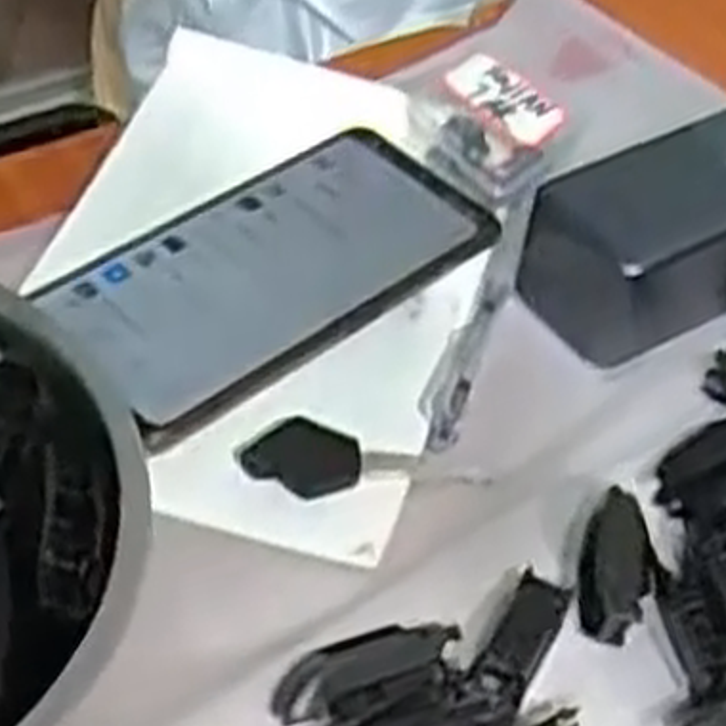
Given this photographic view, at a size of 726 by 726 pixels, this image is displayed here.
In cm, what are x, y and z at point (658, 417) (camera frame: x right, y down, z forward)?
(9.9, 1.8, 50.7)

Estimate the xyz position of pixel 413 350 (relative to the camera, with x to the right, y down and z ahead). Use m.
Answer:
(0.017, -0.004, 0.514)

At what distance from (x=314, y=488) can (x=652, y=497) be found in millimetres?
109

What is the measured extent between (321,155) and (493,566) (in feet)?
0.621

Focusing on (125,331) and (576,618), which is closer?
(576,618)

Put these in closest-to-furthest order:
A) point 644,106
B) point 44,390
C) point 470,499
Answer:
1. point 44,390
2. point 470,499
3. point 644,106

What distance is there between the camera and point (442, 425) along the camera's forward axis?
1.626ft

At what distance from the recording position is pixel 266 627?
0.442 m

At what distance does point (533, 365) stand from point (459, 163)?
0.093 m

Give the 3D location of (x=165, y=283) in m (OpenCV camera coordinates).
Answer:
(-0.067, -0.027, 0.522)

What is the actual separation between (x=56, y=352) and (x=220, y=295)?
0.093 m

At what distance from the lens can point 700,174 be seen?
0.542 m

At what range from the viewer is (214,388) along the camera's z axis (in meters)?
0.491

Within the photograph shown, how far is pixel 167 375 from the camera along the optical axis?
1.609 feet

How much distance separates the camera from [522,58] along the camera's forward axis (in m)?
0.636

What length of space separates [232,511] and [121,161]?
0.496 feet

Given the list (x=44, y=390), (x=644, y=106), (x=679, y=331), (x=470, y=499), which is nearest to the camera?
(x=44, y=390)

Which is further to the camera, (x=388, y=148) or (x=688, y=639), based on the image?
(x=388, y=148)

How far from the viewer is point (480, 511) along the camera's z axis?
0.474 m

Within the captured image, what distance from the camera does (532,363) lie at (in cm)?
52.1

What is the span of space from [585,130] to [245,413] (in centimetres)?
18.3

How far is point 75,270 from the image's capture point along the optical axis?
51.7 cm
